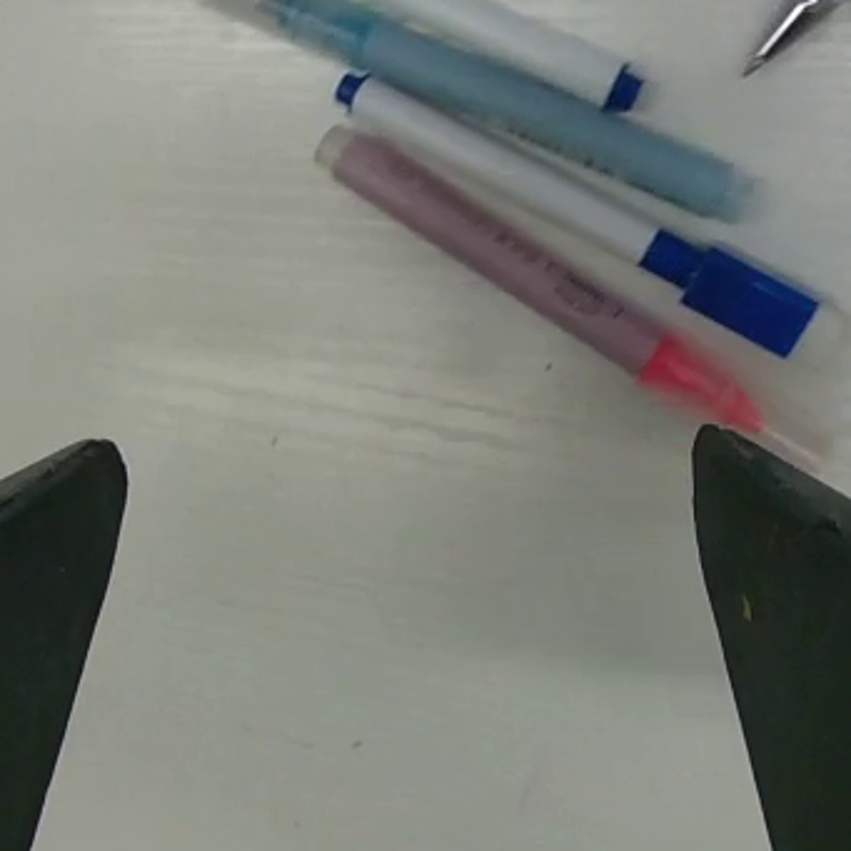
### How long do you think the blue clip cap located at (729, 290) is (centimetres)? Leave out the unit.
2.3

